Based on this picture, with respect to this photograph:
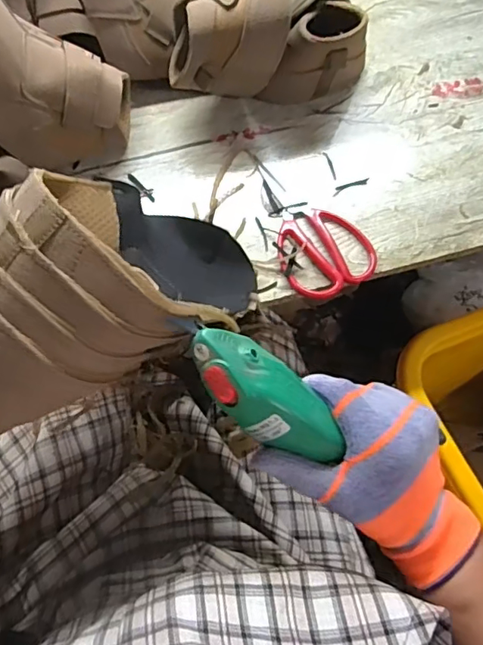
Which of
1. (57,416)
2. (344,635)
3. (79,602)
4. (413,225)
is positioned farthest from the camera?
(413,225)

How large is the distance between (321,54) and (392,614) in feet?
1.725

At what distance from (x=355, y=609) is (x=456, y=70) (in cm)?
66.4

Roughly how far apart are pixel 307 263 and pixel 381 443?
27.2cm

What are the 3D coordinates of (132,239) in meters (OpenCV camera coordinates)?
(-0.087, -0.066, 0.411)

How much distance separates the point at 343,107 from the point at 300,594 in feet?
1.812

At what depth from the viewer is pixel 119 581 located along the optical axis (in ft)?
1.345

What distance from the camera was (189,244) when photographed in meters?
0.462

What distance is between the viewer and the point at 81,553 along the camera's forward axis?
45.7cm

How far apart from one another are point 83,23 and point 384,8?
42.7cm

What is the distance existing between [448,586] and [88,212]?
0.348m

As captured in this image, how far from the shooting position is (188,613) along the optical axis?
295mm

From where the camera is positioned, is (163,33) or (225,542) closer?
(225,542)

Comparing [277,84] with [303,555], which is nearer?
[303,555]

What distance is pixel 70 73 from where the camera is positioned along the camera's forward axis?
0.507 m

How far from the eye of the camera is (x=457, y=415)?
937mm

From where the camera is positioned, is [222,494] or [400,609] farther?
[222,494]

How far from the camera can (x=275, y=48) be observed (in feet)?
1.797

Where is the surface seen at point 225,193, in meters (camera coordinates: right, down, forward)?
(-0.019, -0.149, 0.594)

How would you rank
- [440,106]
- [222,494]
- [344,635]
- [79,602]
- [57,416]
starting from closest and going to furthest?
[344,635], [79,602], [57,416], [222,494], [440,106]

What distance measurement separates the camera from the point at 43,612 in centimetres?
41.2

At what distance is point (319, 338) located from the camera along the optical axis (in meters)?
1.121

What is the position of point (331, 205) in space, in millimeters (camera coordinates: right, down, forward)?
(102, -134, 597)
